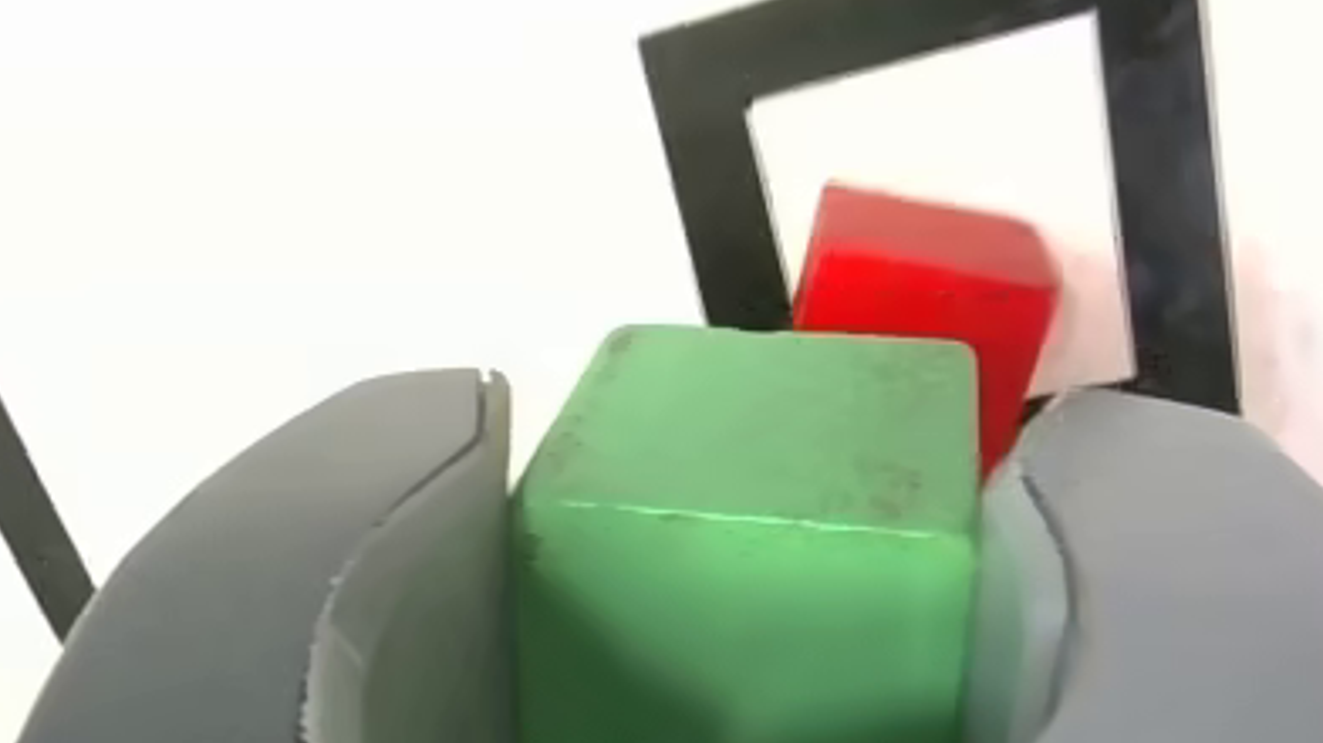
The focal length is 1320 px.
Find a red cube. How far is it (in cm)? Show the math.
Pixel: (902, 268)
Endpoints: (799, 297), (1038, 356)
Size in the image = √((1038 - 799)² + (356 - 297)²) = 246 px
Real size ≈ 4.1 cm
Depth = focal length · real size / size in the image = 1320 · 4.1 / 246 = 22.0 cm
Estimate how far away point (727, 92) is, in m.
0.25
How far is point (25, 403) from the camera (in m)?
0.32
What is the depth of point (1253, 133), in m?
0.23
